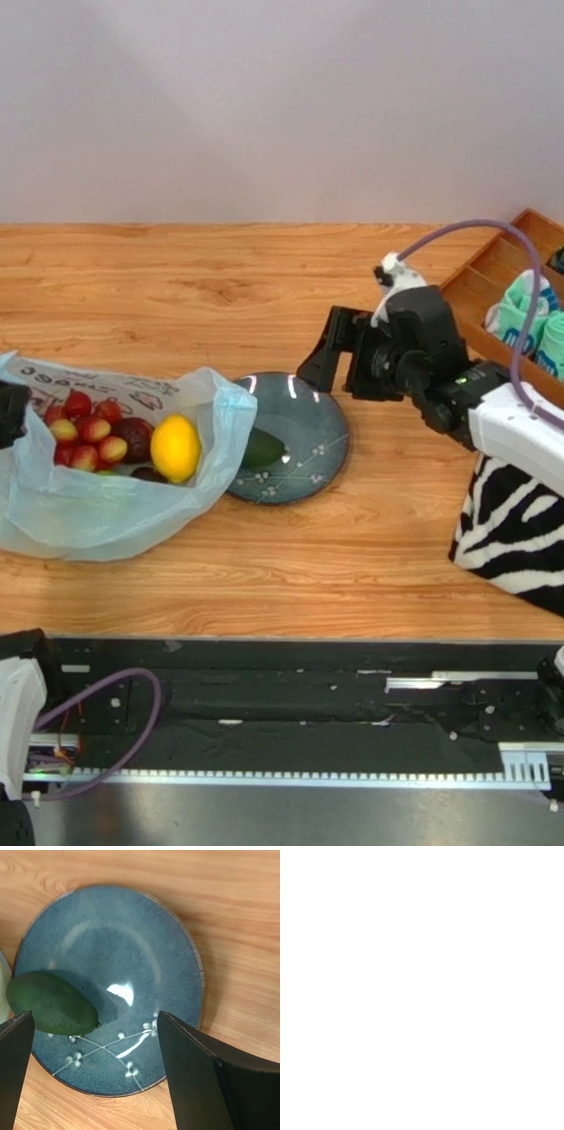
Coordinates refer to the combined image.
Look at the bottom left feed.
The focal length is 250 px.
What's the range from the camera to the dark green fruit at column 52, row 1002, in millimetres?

225 millimetres

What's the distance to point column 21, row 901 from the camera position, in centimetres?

29.9 centimetres

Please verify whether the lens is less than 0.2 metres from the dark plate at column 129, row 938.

no

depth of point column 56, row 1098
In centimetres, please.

29.9 centimetres

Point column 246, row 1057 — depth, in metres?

0.088 metres

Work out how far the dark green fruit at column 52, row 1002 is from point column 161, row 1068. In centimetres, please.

11.7 centimetres

